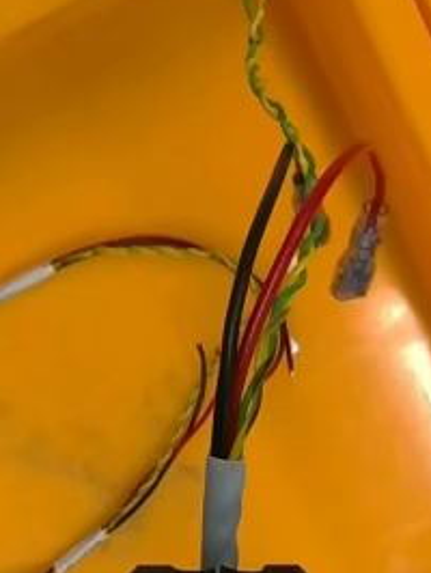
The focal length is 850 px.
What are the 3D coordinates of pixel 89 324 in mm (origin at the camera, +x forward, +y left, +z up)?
(303, 44, -13)

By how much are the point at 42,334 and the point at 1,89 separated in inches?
3.40

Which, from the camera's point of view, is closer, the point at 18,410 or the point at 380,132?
the point at 380,132

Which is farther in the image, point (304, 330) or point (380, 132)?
point (304, 330)

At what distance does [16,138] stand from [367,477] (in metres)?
0.181

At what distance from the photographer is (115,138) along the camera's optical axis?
28.4 cm

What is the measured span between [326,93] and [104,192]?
0.273 ft

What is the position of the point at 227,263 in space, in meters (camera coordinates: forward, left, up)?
(0.300, -0.004, 0.008)

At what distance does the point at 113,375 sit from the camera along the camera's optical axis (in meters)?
0.310

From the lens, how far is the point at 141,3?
0.889 ft

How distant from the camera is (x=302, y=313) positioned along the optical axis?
31.0cm

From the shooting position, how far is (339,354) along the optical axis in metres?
0.317

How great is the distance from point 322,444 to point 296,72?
13.9 cm

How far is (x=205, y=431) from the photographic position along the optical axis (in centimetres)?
32.1

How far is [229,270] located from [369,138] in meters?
0.067

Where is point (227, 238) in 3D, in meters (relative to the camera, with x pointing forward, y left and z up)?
(0.298, -0.004, 0.017)

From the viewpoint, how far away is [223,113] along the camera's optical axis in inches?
11.21

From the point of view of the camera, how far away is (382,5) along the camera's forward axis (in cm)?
21.7

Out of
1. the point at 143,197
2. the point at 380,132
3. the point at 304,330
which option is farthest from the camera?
the point at 304,330

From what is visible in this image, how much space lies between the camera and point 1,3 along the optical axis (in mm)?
207

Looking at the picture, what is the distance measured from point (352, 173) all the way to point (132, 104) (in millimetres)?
80

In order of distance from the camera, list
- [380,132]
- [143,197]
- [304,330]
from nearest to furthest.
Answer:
1. [380,132]
2. [143,197]
3. [304,330]
